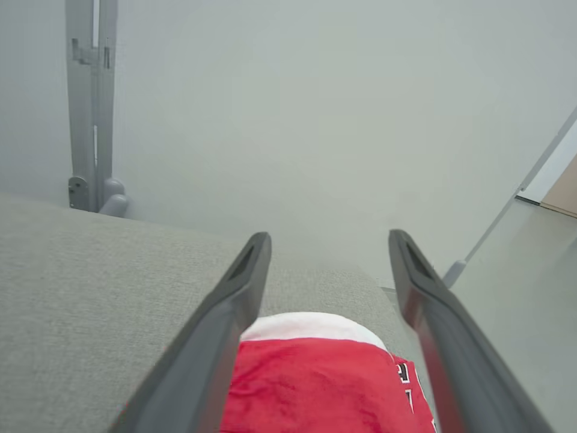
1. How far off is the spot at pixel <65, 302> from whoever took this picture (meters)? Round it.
Approximately 0.27 meters.
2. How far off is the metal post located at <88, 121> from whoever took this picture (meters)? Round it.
Approximately 0.60 meters.
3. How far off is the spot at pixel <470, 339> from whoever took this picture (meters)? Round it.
Approximately 0.06 meters.
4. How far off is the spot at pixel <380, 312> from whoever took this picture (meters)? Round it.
Approximately 0.38 meters.
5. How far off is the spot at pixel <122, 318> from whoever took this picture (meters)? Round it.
Approximately 0.27 meters.
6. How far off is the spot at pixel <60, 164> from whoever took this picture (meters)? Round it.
Approximately 0.64 meters.
